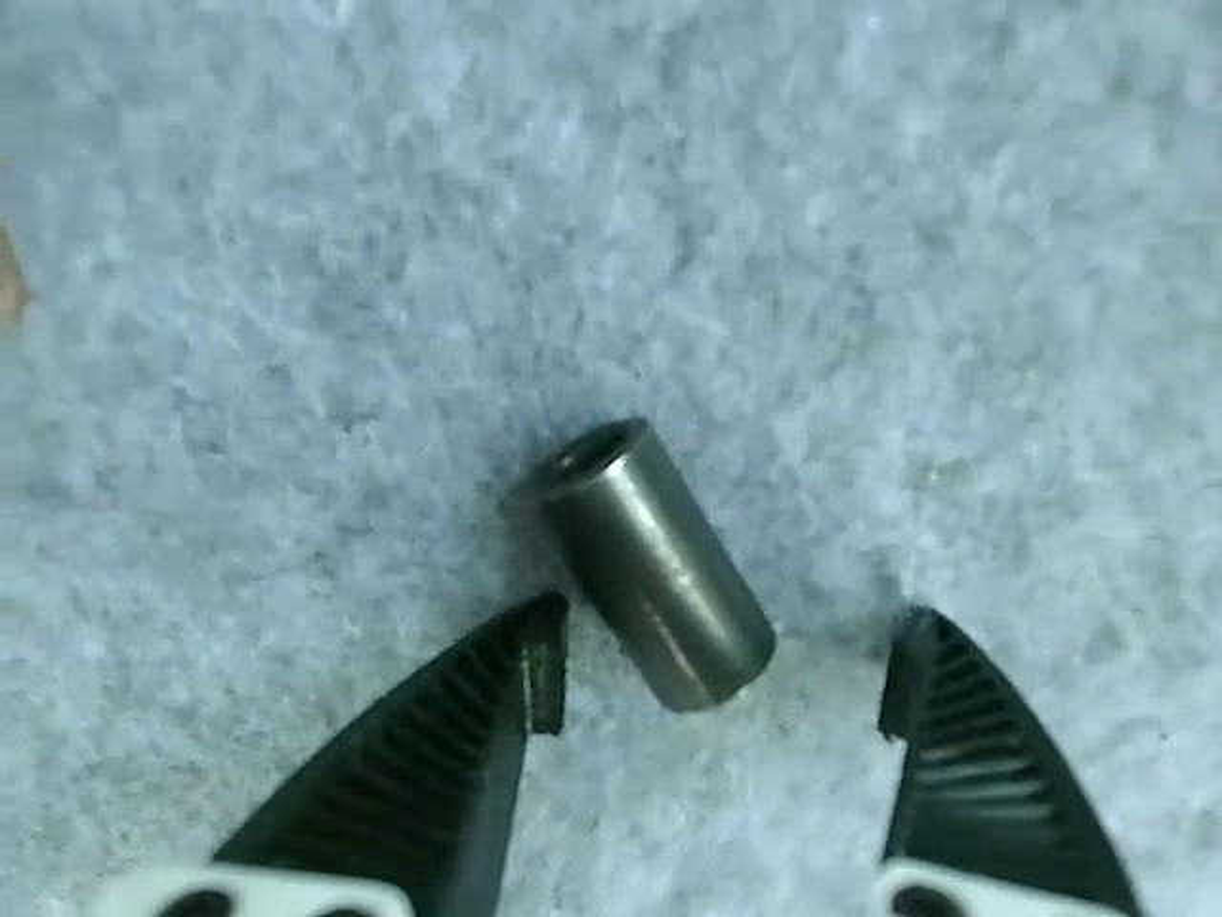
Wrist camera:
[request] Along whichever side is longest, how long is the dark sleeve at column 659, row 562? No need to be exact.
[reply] roughly 4cm
